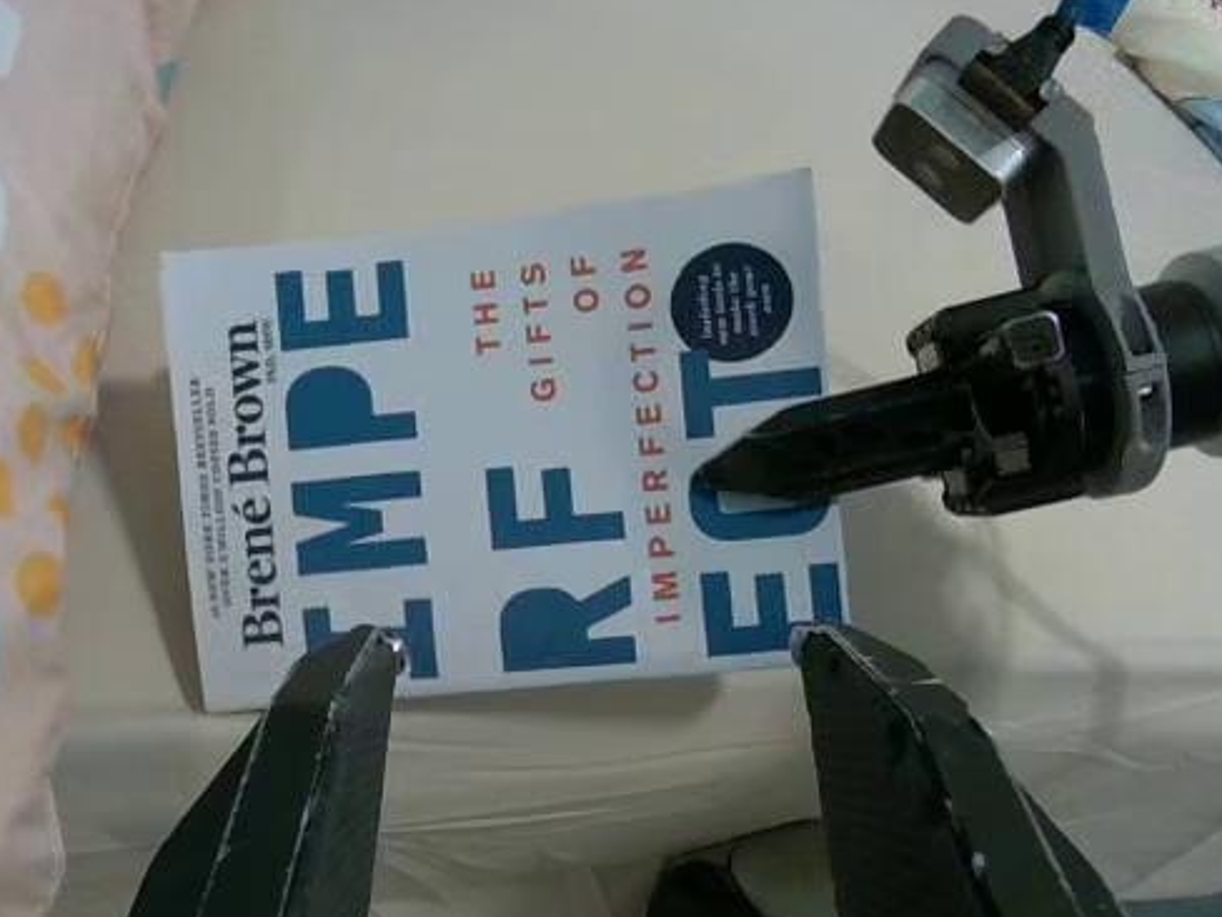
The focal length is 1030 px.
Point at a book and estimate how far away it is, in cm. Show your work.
Pixel: (446, 432)
Opposite edges: (181, 478), (755, 422)
Apparent size = sqrt((755 - 181)^2 + (478 - 422)^2) = 577 px
True size: about 16.3 cm
Distance from the camera = focal length * true size / apparent size = 1030 * 16.3 / 577 = 29.1 cm
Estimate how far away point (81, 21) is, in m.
0.37
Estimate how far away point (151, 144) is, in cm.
41.4
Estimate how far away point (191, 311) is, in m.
0.30
